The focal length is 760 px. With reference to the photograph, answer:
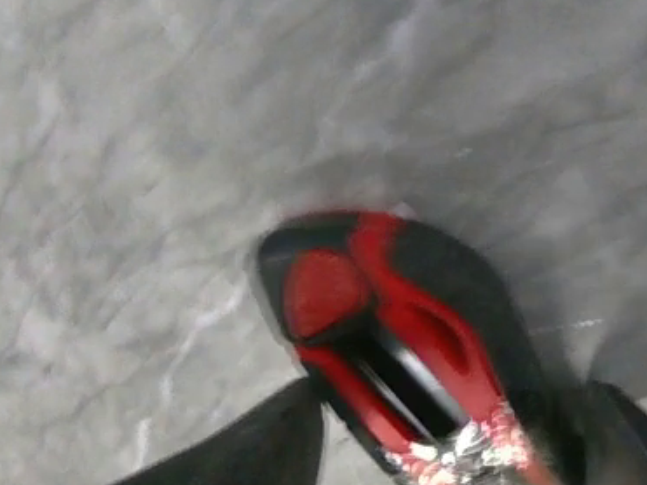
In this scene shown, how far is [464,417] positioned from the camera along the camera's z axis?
12.7 centimetres

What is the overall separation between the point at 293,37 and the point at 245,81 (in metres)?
0.012

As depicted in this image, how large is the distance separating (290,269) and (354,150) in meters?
0.024

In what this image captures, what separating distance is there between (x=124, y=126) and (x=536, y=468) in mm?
96

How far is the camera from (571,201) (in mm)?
127

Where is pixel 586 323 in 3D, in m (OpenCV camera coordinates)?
(0.049, 0.015, 0.136)

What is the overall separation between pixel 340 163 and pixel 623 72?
0.051 m

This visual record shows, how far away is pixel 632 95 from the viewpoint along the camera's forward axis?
11.6cm

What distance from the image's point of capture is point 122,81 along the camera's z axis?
143 millimetres

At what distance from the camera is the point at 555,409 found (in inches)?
5.49

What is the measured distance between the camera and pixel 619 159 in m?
0.121

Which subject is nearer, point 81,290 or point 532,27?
point 532,27

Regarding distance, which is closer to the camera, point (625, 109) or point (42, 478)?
point (625, 109)

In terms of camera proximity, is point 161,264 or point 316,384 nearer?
point 316,384

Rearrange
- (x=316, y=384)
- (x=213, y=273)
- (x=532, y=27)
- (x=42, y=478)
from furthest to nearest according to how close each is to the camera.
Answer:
(x=42, y=478), (x=213, y=273), (x=316, y=384), (x=532, y=27)

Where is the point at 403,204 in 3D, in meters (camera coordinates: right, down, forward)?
(0.015, -0.007, 0.137)

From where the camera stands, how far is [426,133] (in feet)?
0.426

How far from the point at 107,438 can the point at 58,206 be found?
0.197 feet

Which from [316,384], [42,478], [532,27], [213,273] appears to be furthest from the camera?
[42,478]

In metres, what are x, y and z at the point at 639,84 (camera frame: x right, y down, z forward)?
(0.050, -0.025, 0.114)

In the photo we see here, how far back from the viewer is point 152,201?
0.153m

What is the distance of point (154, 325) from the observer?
168 millimetres

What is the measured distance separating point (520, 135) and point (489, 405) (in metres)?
0.046
